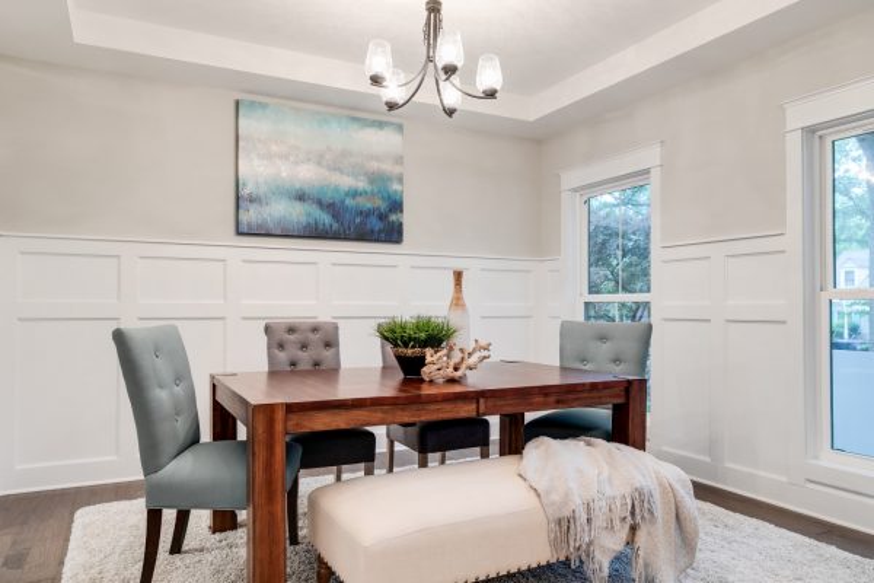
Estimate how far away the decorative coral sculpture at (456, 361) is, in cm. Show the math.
Endpoints: (424, 363), (490, 357)
Physical span ≈ 27.2 cm
Span in the image = sqrt((490 - 424)^2 + (363 - 357)^2) = 66 px
Focal length ≈ 600 px
Distance from the camera = focal length * physical span / span in the image = 600 * 27.2 / 66 = 247.3 cm
